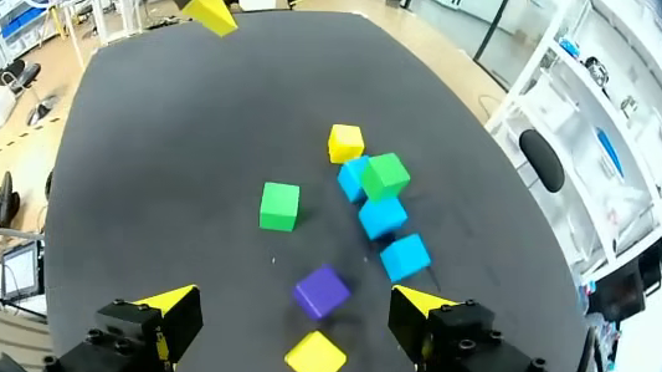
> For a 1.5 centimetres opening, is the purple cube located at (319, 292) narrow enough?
No.
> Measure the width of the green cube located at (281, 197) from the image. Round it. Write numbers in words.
Three centimetres.
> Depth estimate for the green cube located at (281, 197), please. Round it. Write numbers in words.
Twenty-two centimetres.
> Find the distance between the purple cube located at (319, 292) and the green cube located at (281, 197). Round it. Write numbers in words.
Eight centimetres.
